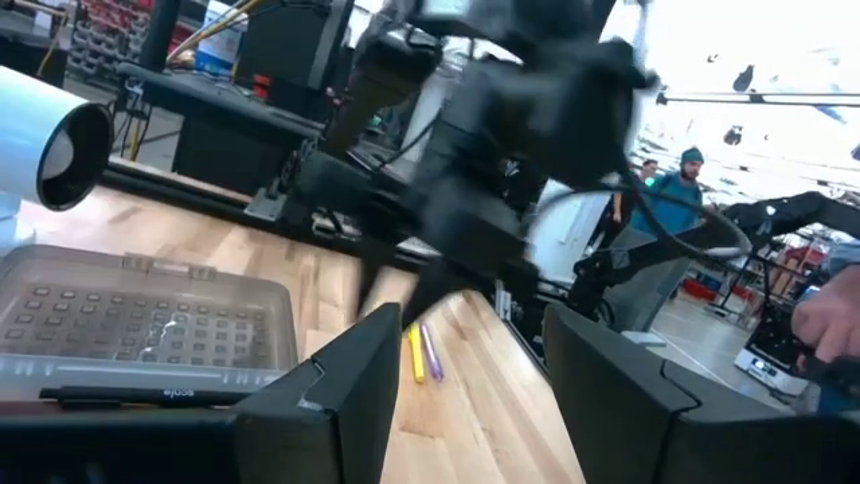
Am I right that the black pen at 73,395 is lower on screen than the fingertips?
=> yes
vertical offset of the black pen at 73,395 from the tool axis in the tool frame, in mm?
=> down 127 mm
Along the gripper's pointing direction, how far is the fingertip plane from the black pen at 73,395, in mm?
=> 128 mm
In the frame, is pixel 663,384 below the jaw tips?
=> yes
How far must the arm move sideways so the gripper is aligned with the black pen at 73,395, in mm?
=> left 240 mm
